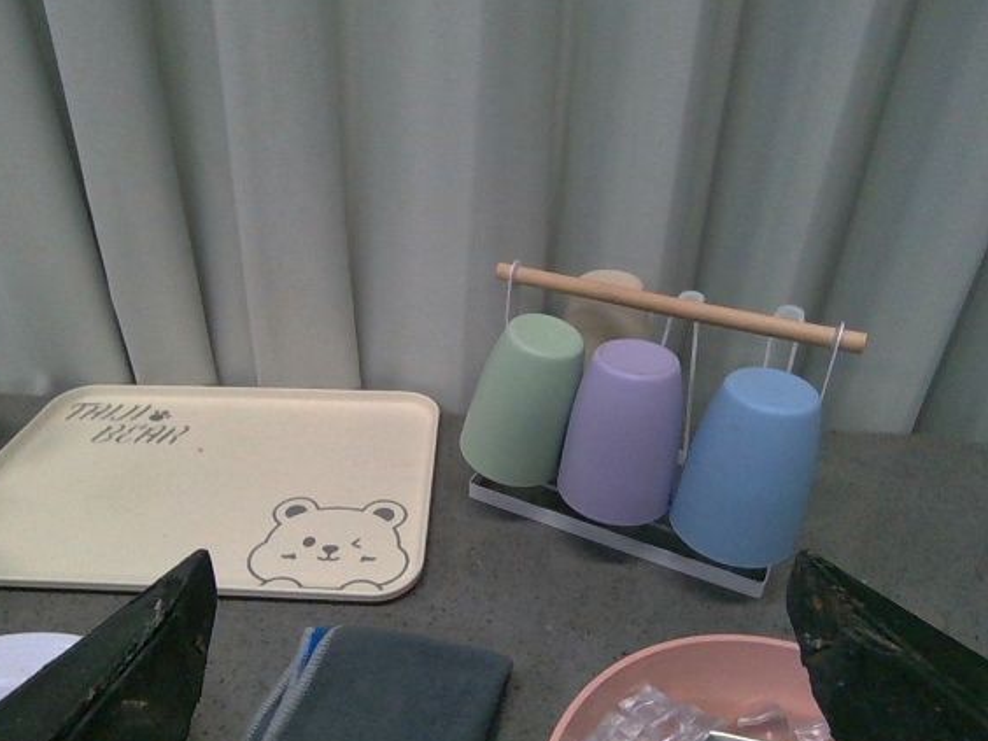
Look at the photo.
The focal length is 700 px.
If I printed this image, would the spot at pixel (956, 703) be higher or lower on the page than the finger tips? lower
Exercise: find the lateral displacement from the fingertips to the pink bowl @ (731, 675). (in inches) right 5.3
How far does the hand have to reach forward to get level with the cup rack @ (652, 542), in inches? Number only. 12.5
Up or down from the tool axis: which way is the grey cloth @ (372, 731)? down
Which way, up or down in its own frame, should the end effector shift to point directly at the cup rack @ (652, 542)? down
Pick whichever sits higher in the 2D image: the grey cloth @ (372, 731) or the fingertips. the fingertips
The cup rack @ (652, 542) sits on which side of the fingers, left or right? right
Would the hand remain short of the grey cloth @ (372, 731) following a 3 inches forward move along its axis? yes
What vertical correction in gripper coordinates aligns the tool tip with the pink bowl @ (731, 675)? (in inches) down 8.0
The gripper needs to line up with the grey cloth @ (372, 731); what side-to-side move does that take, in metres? left 0.040
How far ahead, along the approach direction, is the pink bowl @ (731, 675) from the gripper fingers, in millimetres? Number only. 147
